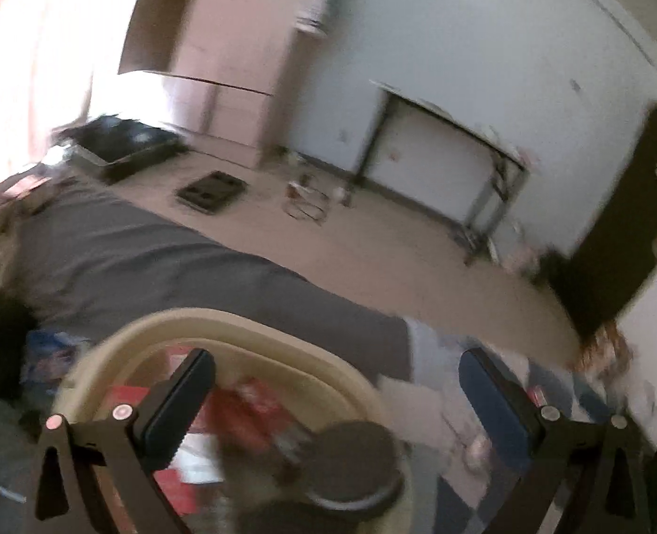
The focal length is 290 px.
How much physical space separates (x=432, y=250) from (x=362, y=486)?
177.1 cm

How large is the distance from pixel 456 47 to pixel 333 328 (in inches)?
82.23

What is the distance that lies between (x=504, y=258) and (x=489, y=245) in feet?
0.54

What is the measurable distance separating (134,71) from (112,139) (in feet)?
2.54

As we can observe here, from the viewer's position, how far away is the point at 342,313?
34.1 centimetres

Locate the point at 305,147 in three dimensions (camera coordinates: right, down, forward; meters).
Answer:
(-0.173, -0.898, 2.094)

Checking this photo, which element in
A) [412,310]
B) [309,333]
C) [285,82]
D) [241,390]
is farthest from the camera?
[285,82]

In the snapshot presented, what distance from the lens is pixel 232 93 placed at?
149.9cm

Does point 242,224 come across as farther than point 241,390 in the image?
Yes

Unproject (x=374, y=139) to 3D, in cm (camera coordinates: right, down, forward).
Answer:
(30.9, -86.9, 185.7)

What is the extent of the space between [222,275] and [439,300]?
1278mm

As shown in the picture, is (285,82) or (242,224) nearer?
(242,224)

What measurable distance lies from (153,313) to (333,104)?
2024 mm

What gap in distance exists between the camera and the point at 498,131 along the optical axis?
1699 millimetres

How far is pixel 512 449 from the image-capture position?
6.0 centimetres

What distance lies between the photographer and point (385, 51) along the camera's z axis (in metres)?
1.57

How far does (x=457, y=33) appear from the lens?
53.87 inches

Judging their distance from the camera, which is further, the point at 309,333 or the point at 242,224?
the point at 242,224

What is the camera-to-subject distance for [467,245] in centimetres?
196.5

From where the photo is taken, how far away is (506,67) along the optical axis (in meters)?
1.41

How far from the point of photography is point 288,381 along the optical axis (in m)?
0.24

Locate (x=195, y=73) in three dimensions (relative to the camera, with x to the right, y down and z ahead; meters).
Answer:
(-0.854, -1.241, 1.442)

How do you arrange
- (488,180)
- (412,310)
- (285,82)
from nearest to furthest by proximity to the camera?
(412,310)
(285,82)
(488,180)
